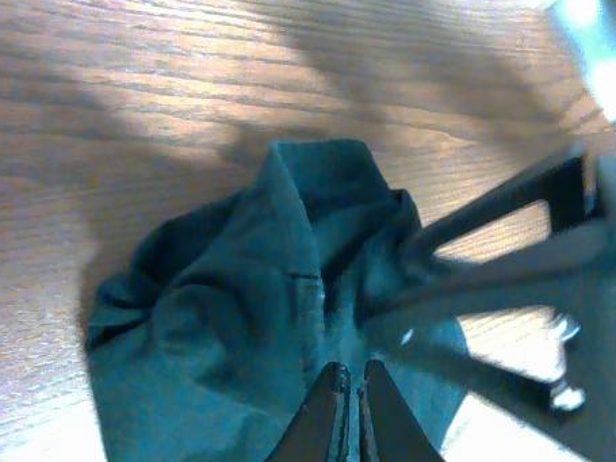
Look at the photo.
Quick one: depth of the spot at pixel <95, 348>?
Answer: 182 millimetres.
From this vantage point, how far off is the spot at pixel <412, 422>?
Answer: 65 millimetres.
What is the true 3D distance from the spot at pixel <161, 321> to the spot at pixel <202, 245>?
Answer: 43 millimetres.
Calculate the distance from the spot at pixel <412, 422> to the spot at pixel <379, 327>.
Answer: 76 millimetres.
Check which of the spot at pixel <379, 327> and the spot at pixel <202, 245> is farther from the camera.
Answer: The spot at pixel <202, 245>.
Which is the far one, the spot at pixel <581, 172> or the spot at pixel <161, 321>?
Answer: The spot at pixel <161, 321>.
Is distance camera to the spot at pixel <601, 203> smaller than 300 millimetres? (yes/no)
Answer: Yes.
